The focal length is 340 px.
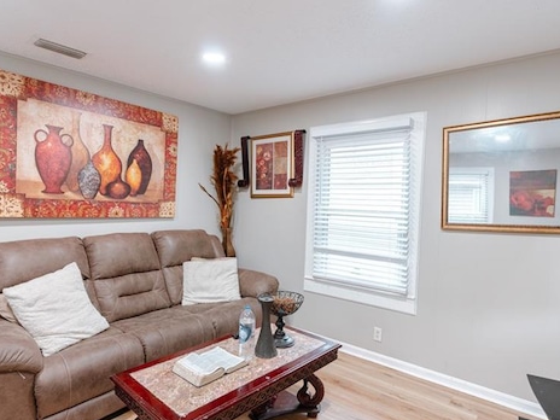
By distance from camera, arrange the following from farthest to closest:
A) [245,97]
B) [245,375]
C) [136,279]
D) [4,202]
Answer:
[245,97] → [136,279] → [4,202] → [245,375]

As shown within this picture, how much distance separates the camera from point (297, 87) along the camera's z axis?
315cm

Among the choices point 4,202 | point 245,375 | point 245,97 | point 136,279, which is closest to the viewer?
point 245,375

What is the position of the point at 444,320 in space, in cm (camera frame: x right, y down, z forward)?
(128, 87, 277)

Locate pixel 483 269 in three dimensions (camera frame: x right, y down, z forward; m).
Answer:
(1.48, 0.44, 2.62)

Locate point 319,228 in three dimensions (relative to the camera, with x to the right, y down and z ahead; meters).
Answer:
(0.38, 0.19, 3.49)

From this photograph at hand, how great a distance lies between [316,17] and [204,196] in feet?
7.98

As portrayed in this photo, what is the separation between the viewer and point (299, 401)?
228 cm

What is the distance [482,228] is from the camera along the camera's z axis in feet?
8.58

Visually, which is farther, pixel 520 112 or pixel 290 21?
pixel 520 112

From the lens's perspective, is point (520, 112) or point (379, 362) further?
point (379, 362)

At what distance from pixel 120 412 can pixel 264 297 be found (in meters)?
1.26

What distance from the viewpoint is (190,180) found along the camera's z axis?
3766 millimetres

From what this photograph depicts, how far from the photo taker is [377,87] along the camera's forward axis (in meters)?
3.12

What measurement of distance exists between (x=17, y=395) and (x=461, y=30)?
3.17 metres

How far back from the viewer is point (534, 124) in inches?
95.7

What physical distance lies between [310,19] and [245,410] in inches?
82.3

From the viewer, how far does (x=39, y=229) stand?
8.50 ft

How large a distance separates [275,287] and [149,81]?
88.3 inches

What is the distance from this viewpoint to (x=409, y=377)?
284 cm

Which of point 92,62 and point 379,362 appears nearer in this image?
point 92,62

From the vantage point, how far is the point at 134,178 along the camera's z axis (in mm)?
3181

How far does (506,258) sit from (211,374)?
2.17 metres
